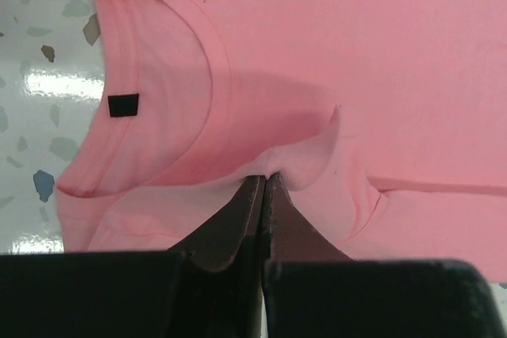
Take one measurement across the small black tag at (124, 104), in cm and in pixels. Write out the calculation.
True size ≈ 1.9 cm
Endpoints: (109, 106), (137, 104)
Size in the image = sqrt((137 - 109)^2 + (106 - 104)^2) = 28 px
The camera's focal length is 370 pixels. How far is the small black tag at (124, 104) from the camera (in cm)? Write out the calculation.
Distance = focal length * true size / size in the image = 370 * 1.9 / 28 = 25.1 cm
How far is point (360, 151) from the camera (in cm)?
32.6
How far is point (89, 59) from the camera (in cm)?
26.2
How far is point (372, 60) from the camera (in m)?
0.334
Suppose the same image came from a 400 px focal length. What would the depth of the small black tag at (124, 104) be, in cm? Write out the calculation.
Distance = focal length * true size / size in the image = 400 * 1.9 / 28 = 27.1 cm
